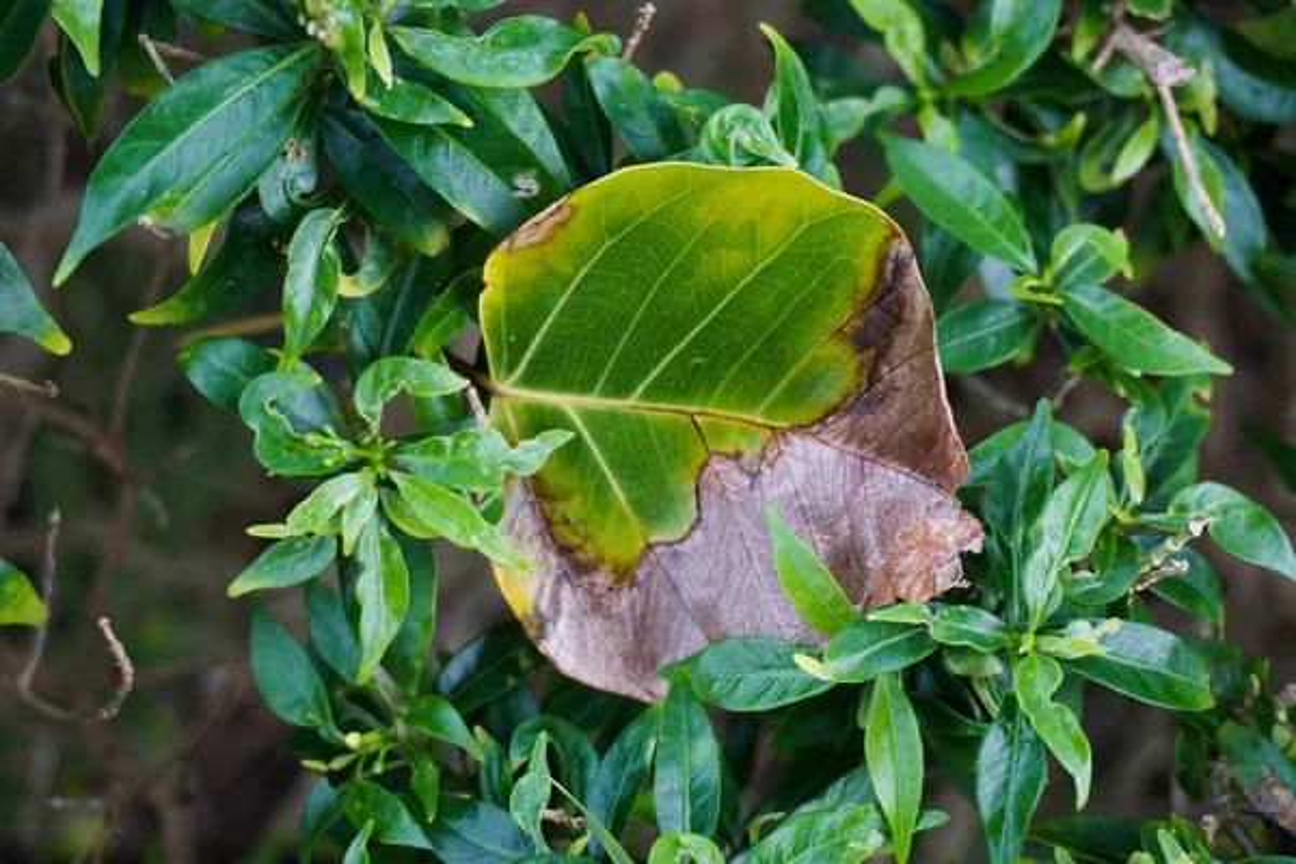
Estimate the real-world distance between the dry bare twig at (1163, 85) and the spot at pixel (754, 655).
about 7.5 inches
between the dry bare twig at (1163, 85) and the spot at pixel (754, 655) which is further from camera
the dry bare twig at (1163, 85)
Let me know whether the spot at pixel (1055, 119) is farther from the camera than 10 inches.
yes
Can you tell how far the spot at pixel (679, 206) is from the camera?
about 17.1 inches
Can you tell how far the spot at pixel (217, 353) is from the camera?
about 17.6 inches
